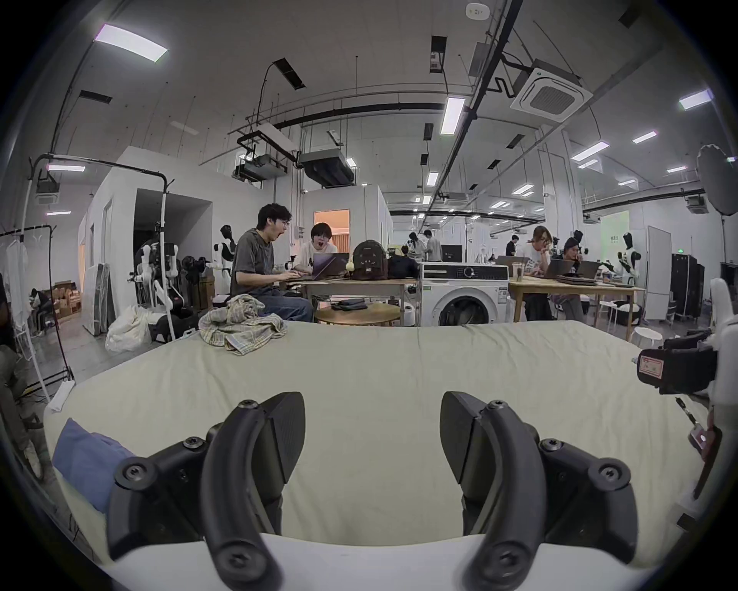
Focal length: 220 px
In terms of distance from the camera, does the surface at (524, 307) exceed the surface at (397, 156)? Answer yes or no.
No
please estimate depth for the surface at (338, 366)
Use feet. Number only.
2
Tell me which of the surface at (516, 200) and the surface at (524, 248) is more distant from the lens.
surface at (516, 200)
